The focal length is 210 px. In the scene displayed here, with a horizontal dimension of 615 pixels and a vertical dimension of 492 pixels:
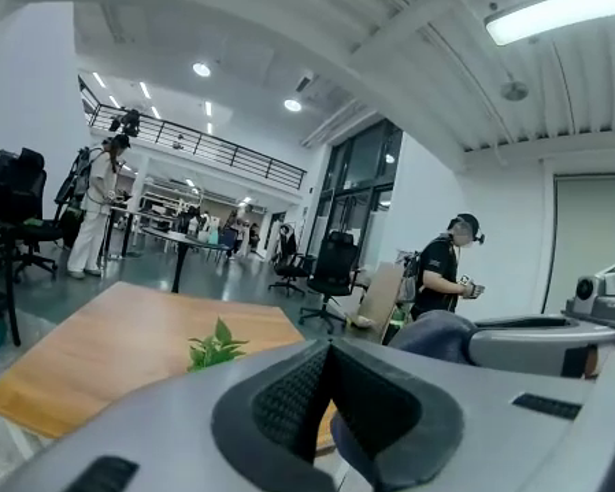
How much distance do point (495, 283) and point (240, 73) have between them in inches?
293.19

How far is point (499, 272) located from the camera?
1751mm

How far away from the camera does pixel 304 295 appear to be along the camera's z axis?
3.710 metres

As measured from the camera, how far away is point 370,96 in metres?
1.570

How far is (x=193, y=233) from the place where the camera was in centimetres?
201.0

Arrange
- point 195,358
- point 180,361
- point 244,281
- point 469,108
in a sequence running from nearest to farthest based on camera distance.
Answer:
point 195,358 < point 180,361 < point 469,108 < point 244,281

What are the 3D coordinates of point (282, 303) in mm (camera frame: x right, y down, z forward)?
(-373, 856, 3041)

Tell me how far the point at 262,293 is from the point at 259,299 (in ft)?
0.983

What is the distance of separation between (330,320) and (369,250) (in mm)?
2035

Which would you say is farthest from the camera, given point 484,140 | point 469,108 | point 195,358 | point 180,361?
point 484,140

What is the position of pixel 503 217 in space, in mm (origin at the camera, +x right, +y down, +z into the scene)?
(2232, -324, 1774)

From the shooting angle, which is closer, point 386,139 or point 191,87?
point 386,139

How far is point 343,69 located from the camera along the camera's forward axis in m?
1.346

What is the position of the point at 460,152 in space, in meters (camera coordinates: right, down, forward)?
(1.950, -1.206, 2.107)

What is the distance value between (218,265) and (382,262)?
11.391ft

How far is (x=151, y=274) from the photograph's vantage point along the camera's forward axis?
104.02 inches

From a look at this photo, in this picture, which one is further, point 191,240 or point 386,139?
point 386,139

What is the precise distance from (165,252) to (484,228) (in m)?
5.560

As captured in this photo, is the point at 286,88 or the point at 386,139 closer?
the point at 386,139

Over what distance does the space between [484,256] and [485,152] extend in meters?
1.362

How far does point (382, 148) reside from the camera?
4.307m

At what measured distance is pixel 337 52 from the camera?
128.8cm

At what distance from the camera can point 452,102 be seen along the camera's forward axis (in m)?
1.488
